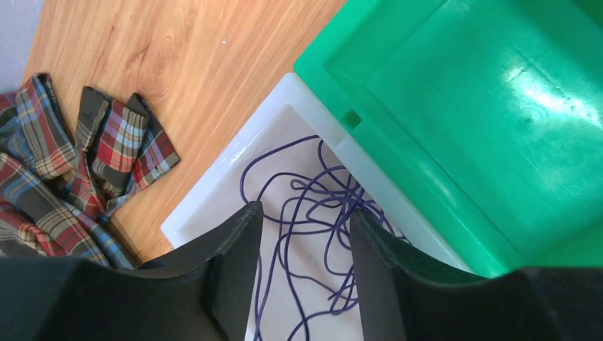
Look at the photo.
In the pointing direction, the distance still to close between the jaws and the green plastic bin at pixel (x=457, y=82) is 0.072 meters.
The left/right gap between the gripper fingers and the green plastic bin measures 0.085 meters to the right.
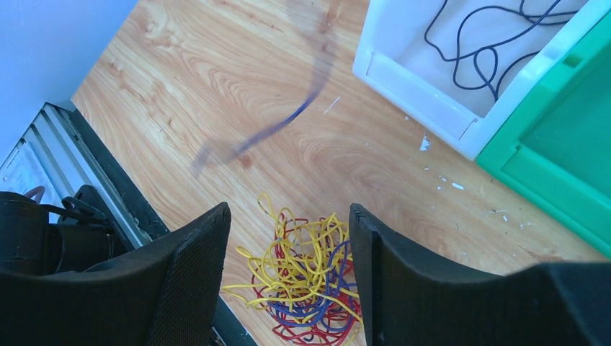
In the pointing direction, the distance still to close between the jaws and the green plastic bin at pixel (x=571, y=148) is 0.068 meters.
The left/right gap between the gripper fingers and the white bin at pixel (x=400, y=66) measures 0.078 meters to the right.
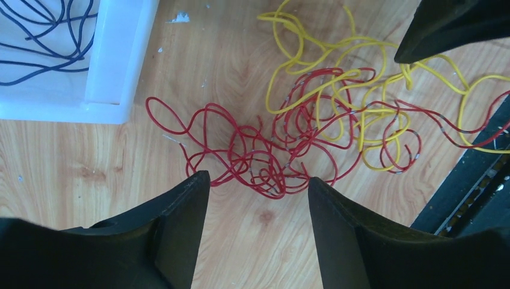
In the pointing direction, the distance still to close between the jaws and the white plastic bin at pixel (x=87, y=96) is 0.044 meters.
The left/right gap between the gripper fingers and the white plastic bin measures 0.108 meters to the left.
